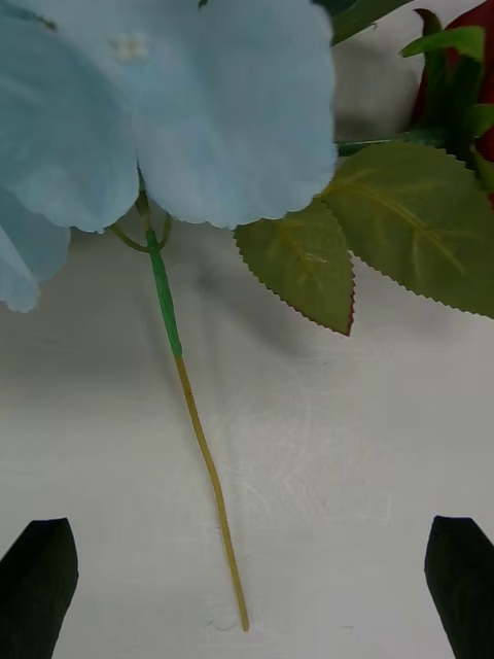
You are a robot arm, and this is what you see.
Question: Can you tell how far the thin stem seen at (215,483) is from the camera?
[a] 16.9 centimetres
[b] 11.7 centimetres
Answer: a

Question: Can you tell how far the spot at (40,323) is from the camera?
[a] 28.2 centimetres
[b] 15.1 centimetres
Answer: b

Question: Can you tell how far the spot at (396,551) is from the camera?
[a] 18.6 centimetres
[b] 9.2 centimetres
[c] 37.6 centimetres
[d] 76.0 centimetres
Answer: a

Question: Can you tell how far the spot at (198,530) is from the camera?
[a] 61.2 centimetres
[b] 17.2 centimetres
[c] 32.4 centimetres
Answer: b

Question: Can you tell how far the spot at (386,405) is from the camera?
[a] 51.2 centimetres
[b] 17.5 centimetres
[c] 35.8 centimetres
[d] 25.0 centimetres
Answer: b

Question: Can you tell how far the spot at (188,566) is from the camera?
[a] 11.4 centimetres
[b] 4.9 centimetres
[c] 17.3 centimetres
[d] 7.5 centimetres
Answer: c

